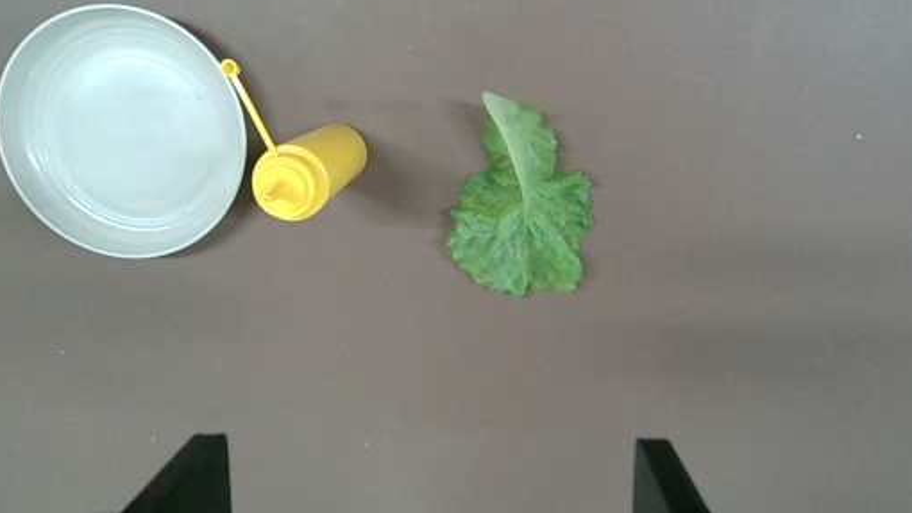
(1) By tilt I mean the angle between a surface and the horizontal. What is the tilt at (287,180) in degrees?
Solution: approximately 9°
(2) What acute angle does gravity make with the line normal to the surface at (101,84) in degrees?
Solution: approximately 2°
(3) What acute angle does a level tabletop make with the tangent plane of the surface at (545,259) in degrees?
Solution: approximately 13°
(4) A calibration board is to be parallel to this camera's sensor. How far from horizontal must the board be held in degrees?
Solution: approximately 16°
